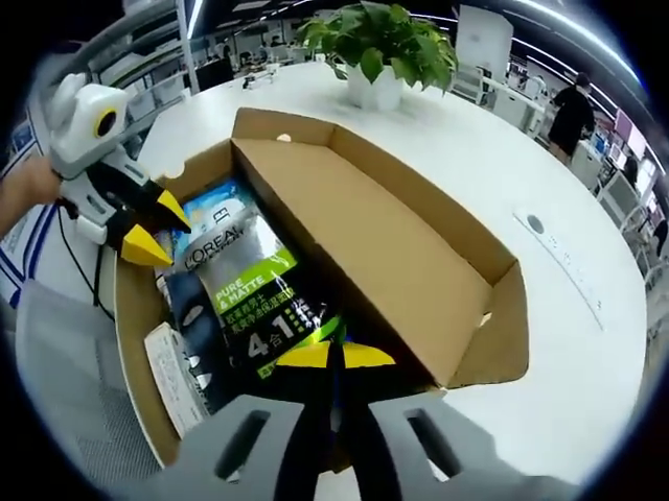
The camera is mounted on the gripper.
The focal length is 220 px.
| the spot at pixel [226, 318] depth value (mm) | 133 |
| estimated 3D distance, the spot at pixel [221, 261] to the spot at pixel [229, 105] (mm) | 715 |
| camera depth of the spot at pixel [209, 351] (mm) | 121 |
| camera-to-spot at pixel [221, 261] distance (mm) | 160 |
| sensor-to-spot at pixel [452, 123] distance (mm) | 448 |
